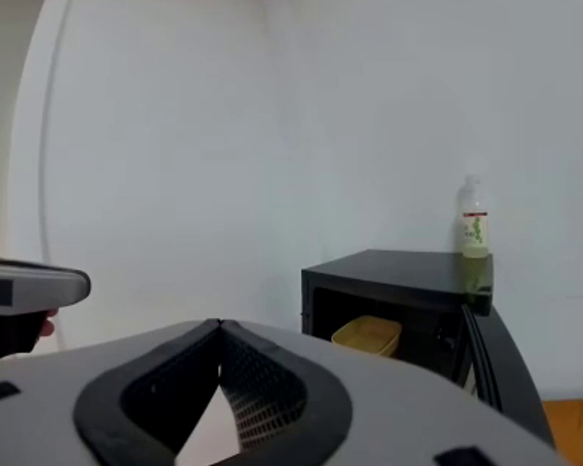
[request] If you measured straight from the fridge near (413, 294) to the spot at (335, 208) with a ruler, what would you get? A rough figure will do.
[reply] approximately 51 centimetres
[request] If you measured straight from the spot at (283, 288) to the spot at (130, 180) with a ruler, what would you get? A rough figure will do.
[reply] approximately 71 centimetres
[request] If you measured straight from the spot at (137, 95) to the spot at (280, 61) with a ruler, what would you get? A rough figure will do.
[reply] approximately 68 centimetres
[request] If you measured straight from the spot at (330, 27) to the spot at (345, 94) with a ruler, what would you get? A rough figure will do.
[reply] approximately 31 centimetres
[request] Where along the depth axis is the fridge near (413, 294), counting from the camera? A rough figure will do.
[reply] approximately 39 centimetres
[request] What depth does the camera see the spot at (280, 61) at? A rough figure will do.
[reply] approximately 90 centimetres
[request] What distance is the spot at (330, 27) from the camera at? A rough figure will do.
[reply] approximately 73 centimetres
